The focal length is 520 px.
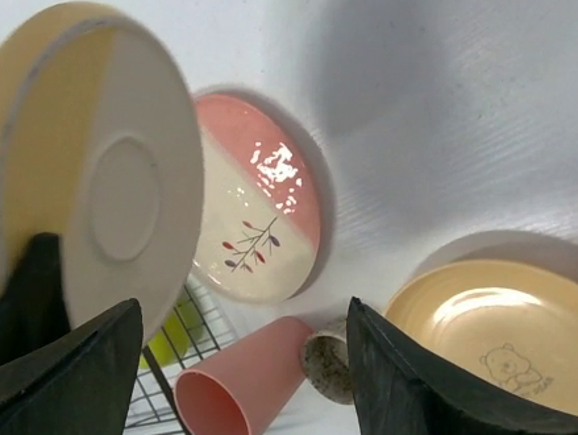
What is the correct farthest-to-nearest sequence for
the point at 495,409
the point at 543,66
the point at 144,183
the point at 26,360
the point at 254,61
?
the point at 254,61 → the point at 543,66 → the point at 144,183 → the point at 26,360 → the point at 495,409

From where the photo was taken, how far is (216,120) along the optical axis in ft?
1.57

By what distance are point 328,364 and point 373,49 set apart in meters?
0.28

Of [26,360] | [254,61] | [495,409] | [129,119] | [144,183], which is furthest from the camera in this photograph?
[254,61]

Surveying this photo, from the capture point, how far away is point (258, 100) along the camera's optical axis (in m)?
0.45

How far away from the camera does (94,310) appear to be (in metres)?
0.27

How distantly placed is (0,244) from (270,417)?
0.29m

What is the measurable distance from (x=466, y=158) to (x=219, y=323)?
1.091ft

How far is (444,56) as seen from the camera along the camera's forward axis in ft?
1.17

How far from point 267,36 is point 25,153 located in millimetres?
262

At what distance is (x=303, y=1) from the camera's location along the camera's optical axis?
0.40m

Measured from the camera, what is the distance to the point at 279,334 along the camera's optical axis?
478mm

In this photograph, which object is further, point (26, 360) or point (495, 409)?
point (26, 360)

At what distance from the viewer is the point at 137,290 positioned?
304mm

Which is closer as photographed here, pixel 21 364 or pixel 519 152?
pixel 21 364

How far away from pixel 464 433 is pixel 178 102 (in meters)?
0.29

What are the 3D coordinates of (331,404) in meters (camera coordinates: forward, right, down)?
(0.516, 0.043, 0.189)

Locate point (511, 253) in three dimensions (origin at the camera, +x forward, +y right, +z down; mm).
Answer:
(370, 156, 26)

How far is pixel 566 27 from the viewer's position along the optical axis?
1.029 ft

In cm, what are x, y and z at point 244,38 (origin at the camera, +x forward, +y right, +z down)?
(44.3, -3.8, -15.0)

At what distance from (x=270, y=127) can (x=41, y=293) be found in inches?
10.58

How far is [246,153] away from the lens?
1.545 feet

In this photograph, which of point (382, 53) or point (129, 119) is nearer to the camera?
point (129, 119)
